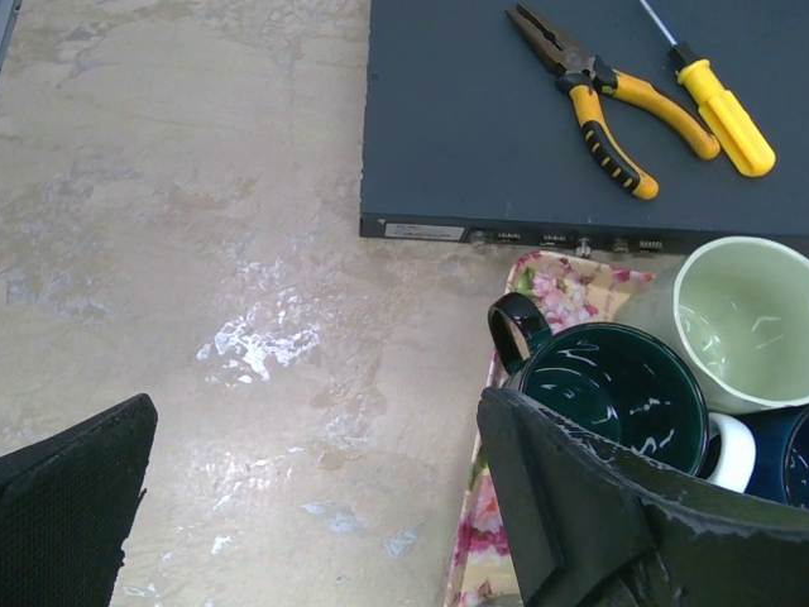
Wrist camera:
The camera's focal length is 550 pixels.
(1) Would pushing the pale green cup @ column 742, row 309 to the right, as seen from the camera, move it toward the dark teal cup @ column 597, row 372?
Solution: No.
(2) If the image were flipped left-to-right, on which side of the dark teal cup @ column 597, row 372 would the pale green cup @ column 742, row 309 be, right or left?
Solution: Left.
